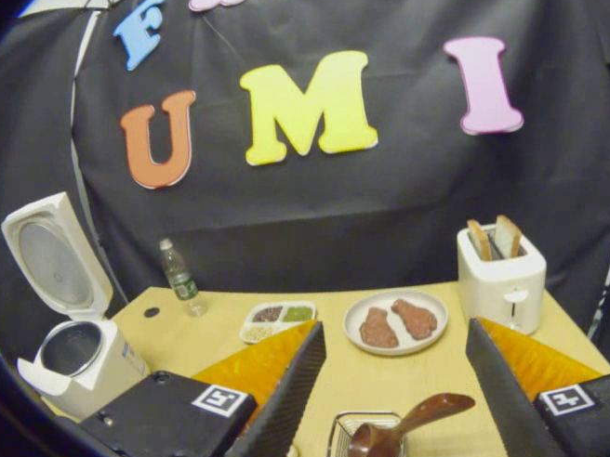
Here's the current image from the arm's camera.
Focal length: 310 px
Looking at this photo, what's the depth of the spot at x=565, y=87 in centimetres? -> The distance between the lens and the spot at x=565, y=87 is 48.8 cm.
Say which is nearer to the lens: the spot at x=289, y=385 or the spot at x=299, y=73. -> Between the spot at x=299, y=73 and the spot at x=289, y=385, the nearer to the camera turns out to be the spot at x=289, y=385.
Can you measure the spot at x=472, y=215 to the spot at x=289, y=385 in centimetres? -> In the real scene, the spot at x=472, y=215 and the spot at x=289, y=385 are separated by 72.1 cm, point to point.
